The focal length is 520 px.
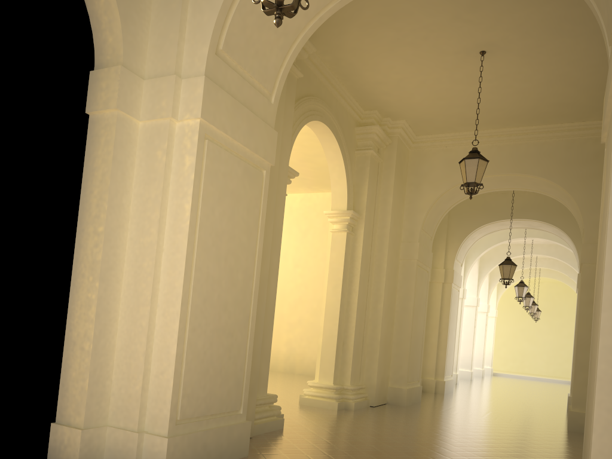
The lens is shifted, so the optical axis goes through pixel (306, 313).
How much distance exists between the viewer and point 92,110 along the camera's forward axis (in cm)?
526

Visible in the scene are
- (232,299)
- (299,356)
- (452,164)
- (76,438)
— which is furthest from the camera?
(299,356)

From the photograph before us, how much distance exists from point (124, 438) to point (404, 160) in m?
10.1

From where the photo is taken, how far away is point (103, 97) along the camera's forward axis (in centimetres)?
520

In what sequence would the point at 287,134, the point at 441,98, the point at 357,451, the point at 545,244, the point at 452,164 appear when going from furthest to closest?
1. the point at 545,244
2. the point at 452,164
3. the point at 441,98
4. the point at 287,134
5. the point at 357,451

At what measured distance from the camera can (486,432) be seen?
32.3 feet

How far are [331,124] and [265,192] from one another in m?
4.68

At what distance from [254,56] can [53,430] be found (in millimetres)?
4505

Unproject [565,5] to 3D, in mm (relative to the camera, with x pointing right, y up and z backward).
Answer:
(3731, 4435, -7538)

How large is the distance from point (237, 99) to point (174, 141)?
934 millimetres

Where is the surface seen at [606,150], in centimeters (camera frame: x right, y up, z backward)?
(261, 141, -455)

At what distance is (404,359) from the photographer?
12.8m

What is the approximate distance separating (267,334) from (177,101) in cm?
385

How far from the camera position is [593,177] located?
1122 cm

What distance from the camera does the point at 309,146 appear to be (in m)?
14.5

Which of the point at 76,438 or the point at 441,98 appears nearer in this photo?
the point at 76,438

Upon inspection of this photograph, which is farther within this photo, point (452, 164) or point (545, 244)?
point (545, 244)

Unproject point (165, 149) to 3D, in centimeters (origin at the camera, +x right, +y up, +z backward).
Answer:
(-141, 164, -525)

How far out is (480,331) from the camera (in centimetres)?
2866

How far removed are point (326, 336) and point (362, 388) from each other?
59.1 inches

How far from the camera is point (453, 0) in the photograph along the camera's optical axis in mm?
7669

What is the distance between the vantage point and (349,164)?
37.2 ft

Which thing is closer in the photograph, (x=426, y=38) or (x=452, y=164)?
(x=426, y=38)
